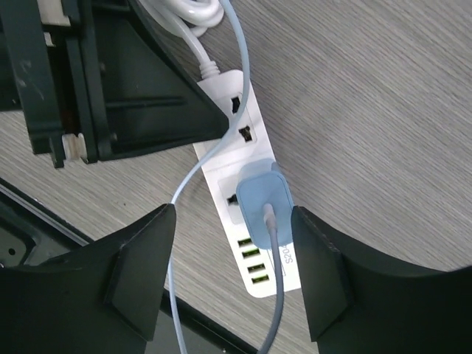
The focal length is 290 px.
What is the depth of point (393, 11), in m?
0.190
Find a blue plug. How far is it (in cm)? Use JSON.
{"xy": [262, 186], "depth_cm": 15.0}
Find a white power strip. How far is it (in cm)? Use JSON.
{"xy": [249, 147], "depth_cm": 18.7}
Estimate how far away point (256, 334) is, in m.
0.256
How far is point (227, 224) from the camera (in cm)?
20.1
